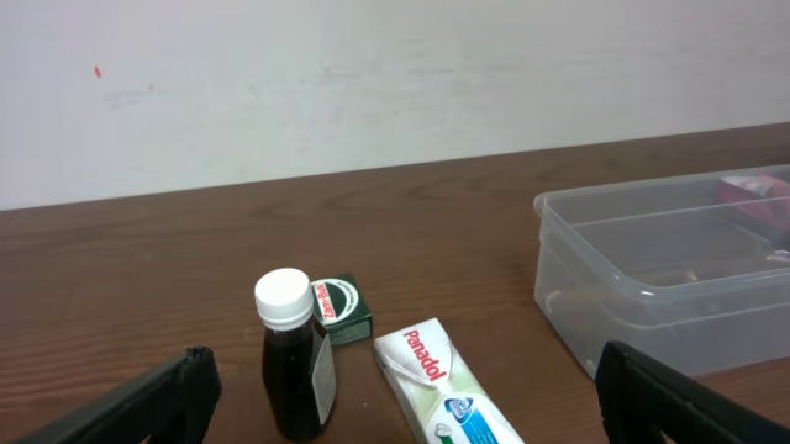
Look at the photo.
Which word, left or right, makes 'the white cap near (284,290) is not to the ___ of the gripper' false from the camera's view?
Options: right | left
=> left
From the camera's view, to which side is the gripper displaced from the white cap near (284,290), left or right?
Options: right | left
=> right
